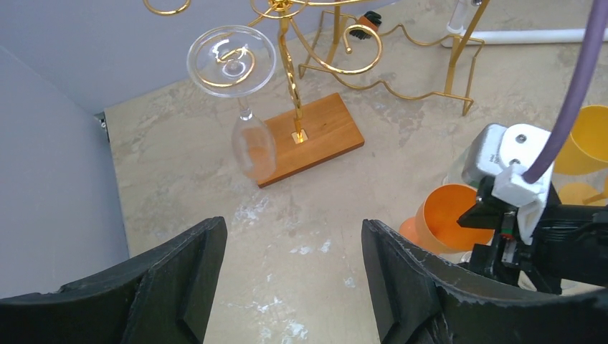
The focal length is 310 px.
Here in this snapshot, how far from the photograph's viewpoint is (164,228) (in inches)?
21.91

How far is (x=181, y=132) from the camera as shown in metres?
0.628

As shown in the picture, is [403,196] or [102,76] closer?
[403,196]

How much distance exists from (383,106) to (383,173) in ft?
0.470

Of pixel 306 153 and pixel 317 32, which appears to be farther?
pixel 317 32

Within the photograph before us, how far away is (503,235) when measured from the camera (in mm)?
225

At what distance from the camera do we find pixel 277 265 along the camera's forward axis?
20.53 inches

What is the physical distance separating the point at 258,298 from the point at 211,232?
423 millimetres

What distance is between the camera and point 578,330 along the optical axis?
0.036 meters

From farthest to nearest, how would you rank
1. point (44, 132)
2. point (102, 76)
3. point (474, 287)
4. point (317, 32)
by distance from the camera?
point (317, 32)
point (102, 76)
point (44, 132)
point (474, 287)

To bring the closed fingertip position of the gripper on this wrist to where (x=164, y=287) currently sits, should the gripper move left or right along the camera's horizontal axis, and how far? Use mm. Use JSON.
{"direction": "left", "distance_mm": 32}

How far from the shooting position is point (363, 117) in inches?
24.17

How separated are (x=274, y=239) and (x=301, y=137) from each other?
0.625ft

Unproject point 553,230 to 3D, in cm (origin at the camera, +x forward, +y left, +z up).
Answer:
(22.0, -17.6, -4.1)

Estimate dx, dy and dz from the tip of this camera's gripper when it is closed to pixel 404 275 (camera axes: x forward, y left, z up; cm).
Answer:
(-6.1, -3.4, -0.4)

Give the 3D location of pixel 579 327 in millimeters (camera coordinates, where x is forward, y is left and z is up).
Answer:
(36, -32, -18)

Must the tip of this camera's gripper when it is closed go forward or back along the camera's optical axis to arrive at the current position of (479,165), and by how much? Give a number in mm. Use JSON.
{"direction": "forward", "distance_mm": 52}

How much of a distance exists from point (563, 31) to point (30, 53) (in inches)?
39.41

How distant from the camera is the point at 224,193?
574mm

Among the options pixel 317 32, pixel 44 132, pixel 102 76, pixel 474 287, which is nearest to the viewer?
pixel 474 287

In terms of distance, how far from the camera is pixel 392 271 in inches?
3.88

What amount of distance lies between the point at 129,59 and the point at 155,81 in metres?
0.071

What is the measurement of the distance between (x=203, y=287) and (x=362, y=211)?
1.486ft

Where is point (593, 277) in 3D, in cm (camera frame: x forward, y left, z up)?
(20.7, -19.3, -7.1)

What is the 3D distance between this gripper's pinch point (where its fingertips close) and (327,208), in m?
0.408

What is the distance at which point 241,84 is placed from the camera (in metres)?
0.246

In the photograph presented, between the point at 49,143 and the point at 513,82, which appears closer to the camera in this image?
the point at 49,143
